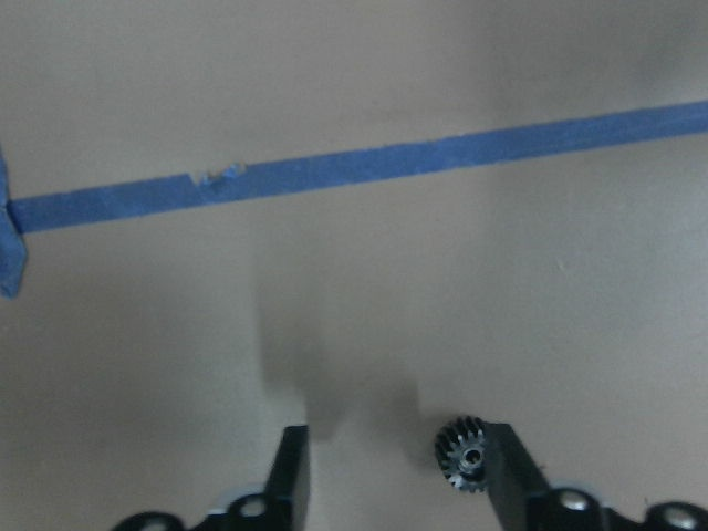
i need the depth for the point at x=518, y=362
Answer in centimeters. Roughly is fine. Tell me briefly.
Approximately 17 cm.
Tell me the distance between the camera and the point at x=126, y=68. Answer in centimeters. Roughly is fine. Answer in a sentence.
It's about 14 cm away.
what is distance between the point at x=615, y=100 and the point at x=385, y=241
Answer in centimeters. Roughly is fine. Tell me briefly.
approx 8 cm
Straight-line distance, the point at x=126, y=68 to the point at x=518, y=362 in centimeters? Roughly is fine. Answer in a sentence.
It's about 15 cm.
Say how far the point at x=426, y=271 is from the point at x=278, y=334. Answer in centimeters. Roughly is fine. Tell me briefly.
Roughly 5 cm in a straight line.
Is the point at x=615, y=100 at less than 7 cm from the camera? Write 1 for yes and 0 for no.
0
